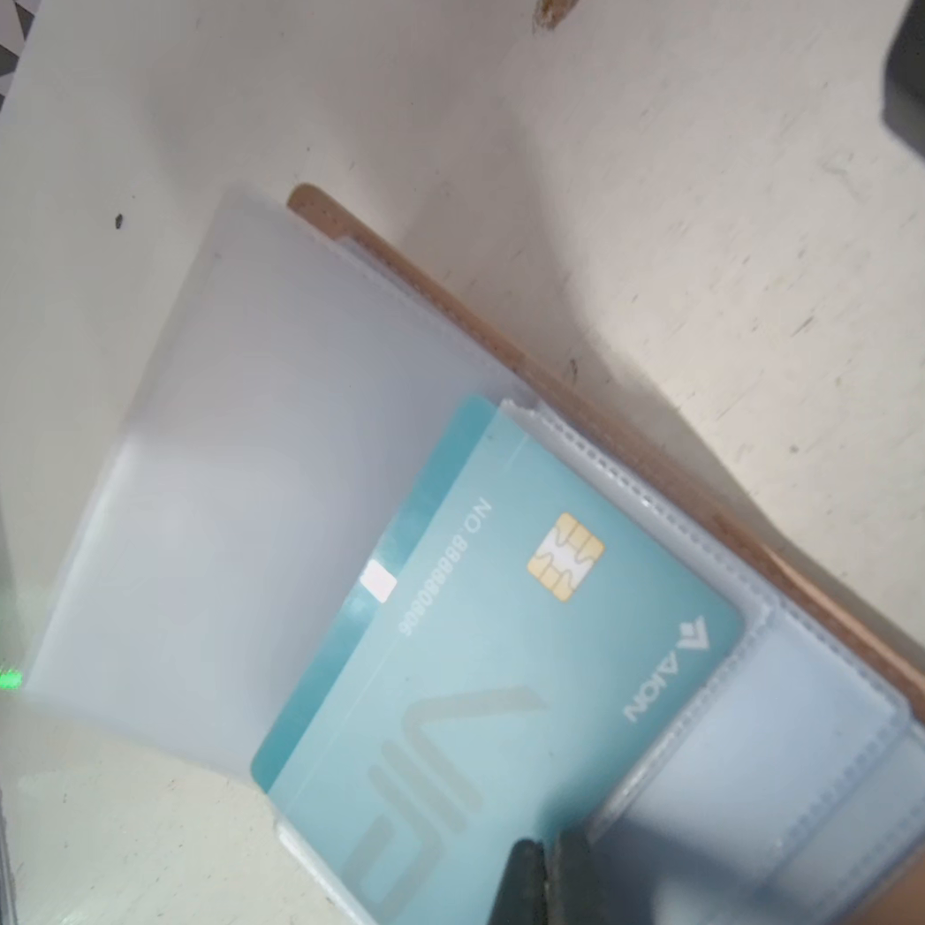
I'm wondering whether the teal VIP card is less wide than 9 centimeters.
A: Yes
B: No
Answer:
A
how long is the teal VIP card actually, not in the image
A: 14.4 centimeters
B: 7.2 centimeters
Answer:
B
